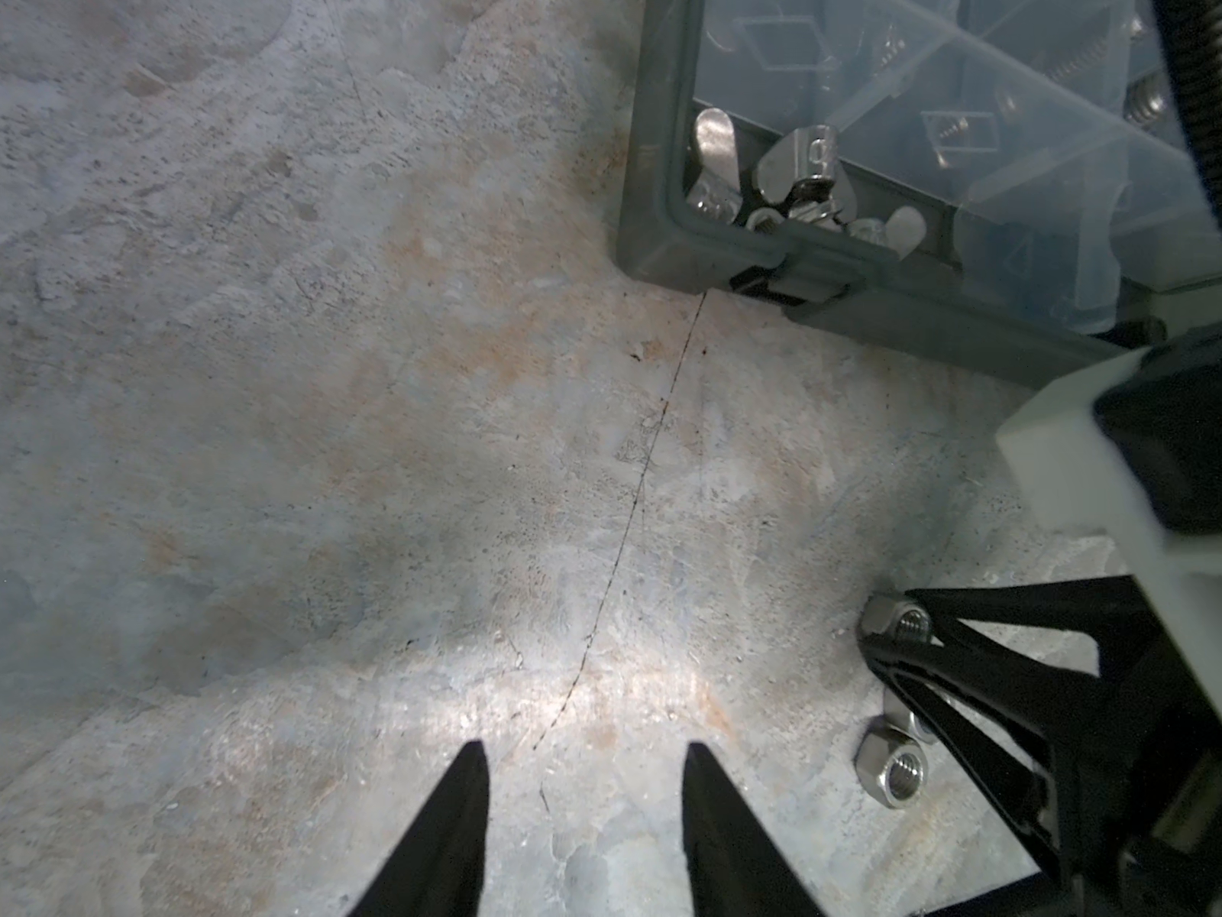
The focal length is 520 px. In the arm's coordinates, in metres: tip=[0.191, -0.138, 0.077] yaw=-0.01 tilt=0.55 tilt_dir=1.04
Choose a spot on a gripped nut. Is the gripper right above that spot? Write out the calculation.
Gripped nut: at (897, 621)
Where the gripper would land: (511, 642)
Error right in the image ≈ 0.147 m
Error up in the image ≈ -0.004 m
Image right, in the arm's axes = (cos(yaw), sin(yaw)) = (cos(-0.01), sin(-0.01)) = (1.000, -0.010)
Image up, in the arm's axes = (-sin(yaw), cos(yaw)) = (0.010, 1.000)
Move = error right × image right + error up × image up = 0.147 × (1.000, -0.010) + (-0.004) × (0.010, 1.000) = (0.147, -0.005) m
Target = tip + move = (0.191, -0.138) + (0.147, -0.005) = (0.338, -0.143) m
Distance to move = √(0.147² + (-0.005)²) = 0.147 m
Lined up (within 0.02 m)? 0.147 ≥ 0.02, so no
